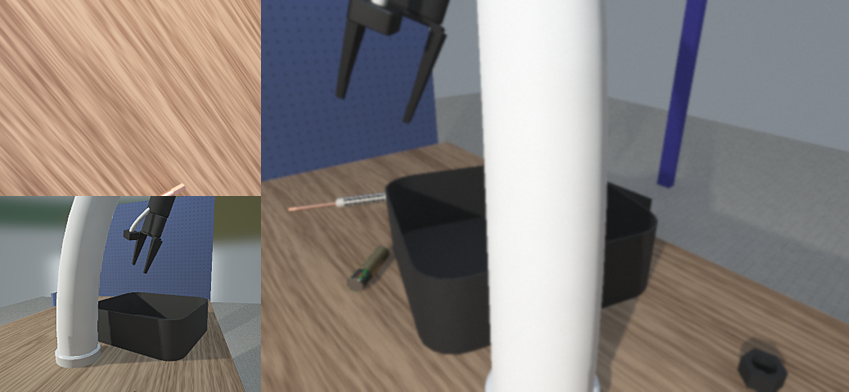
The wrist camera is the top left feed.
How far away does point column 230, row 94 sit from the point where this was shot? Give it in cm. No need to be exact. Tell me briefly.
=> The camera sees point column 230, row 94 at a depth of 33 cm.
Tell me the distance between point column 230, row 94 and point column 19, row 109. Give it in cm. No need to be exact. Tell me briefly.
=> Going straight from point column 230, row 94 to point column 19, row 109 covers 15 cm.
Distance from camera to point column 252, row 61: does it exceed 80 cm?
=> no
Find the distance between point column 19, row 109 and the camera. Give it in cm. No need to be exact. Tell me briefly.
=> In camera coordinates, point column 19, row 109 has a depth of 26 cm.
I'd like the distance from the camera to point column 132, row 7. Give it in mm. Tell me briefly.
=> Point column 132, row 7 is at a depth of 290 mm.
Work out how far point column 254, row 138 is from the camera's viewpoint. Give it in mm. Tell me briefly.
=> Measured from the camera, point column 254, row 138 is 342 mm away.
